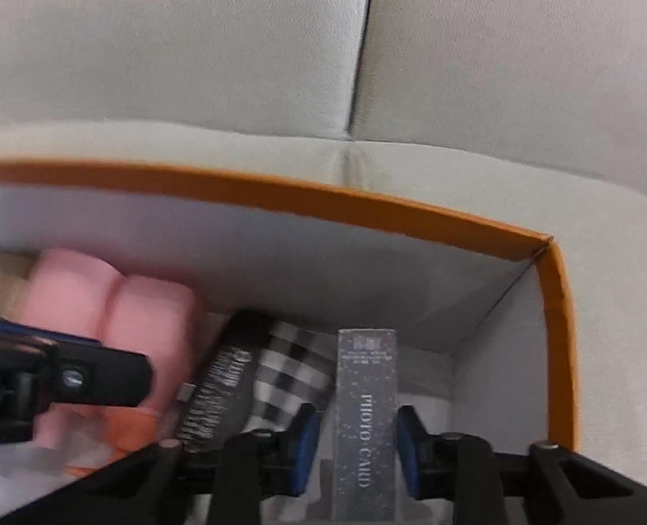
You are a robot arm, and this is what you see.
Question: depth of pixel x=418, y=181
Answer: 334 millimeters.

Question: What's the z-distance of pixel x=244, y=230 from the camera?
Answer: 194 millimeters.

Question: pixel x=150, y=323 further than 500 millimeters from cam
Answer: Nope.

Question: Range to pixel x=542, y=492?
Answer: 65 millimeters.

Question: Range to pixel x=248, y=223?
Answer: 189 millimeters.

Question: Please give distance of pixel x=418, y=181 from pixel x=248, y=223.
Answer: 187 millimeters.

